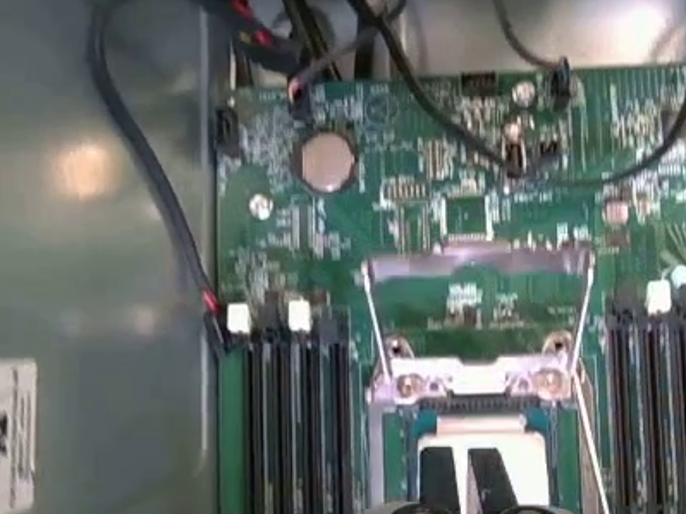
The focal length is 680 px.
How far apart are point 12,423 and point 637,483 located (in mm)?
181

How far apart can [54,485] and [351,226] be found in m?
0.127

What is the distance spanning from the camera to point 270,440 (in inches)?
9.26

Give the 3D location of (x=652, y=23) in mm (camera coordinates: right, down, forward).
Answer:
(115, -87, 243)

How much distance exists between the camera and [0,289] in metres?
0.138

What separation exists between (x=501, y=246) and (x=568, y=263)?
0.024 metres

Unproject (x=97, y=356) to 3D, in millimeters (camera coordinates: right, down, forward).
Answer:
(-60, 25, 171)

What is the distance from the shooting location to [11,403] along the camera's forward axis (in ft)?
0.456

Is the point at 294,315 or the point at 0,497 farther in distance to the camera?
the point at 294,315

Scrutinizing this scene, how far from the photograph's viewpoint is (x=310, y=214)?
244mm

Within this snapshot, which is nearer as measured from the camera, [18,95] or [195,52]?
[18,95]

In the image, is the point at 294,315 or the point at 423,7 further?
the point at 423,7

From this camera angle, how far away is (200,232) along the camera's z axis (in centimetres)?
24.1

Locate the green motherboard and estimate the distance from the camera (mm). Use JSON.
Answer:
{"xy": [428, 181], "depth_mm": 238}

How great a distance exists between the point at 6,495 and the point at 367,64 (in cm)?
18.9

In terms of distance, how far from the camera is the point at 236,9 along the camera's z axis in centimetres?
20.2

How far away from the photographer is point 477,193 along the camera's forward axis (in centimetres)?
23.4

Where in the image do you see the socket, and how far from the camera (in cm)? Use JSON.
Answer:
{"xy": [471, 375], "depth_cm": 22.3}

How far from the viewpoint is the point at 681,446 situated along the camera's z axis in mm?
209
